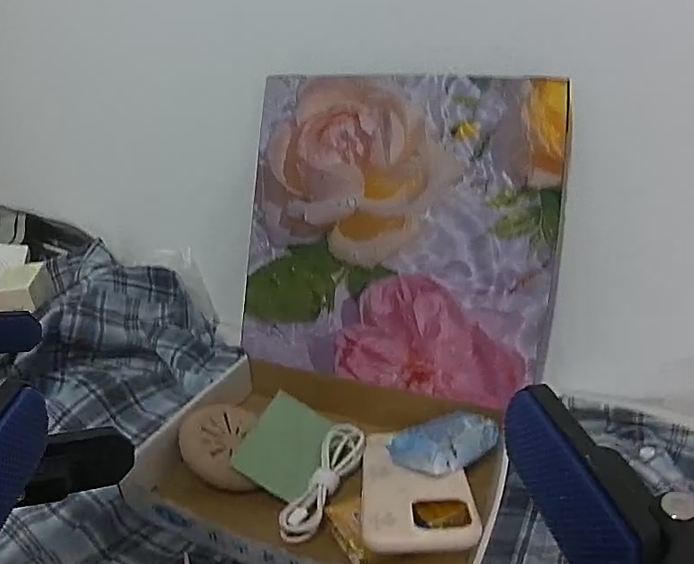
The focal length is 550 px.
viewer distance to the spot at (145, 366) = 536 mm
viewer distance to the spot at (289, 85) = 511 mm
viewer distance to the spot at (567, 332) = 495 mm
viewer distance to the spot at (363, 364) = 503 mm
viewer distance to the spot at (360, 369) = 505 mm
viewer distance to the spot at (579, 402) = 439 mm
